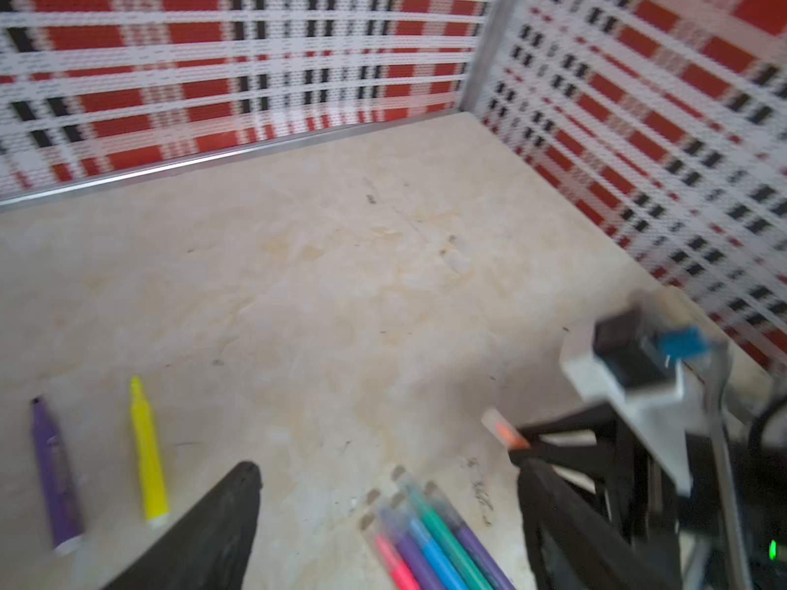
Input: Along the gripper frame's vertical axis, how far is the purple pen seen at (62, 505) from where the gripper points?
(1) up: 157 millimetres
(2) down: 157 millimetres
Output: 2
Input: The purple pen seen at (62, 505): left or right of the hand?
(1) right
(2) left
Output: 2
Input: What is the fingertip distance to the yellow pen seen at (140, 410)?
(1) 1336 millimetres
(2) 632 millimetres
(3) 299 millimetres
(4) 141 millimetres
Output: 3
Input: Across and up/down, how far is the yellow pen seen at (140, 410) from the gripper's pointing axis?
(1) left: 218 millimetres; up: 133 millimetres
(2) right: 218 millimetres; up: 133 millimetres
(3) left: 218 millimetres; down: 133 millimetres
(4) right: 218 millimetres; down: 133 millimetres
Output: 3
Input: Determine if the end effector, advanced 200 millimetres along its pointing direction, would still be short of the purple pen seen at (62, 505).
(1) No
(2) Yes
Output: 1
